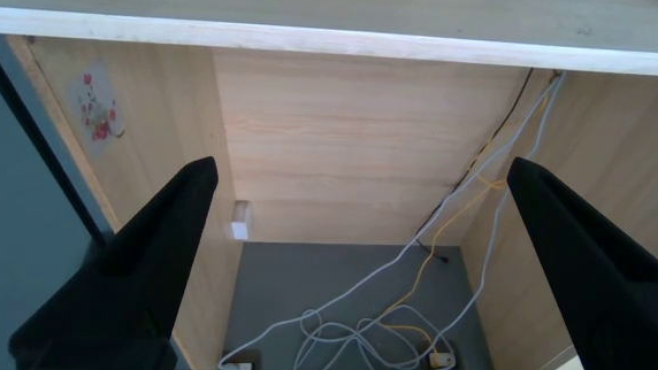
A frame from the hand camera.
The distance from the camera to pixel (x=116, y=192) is 43 cm.
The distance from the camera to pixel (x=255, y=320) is 109 cm.
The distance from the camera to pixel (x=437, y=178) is 105 cm.
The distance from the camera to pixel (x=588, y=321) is 9 cm.
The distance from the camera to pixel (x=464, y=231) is 122 cm.
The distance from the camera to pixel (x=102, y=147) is 40 cm.
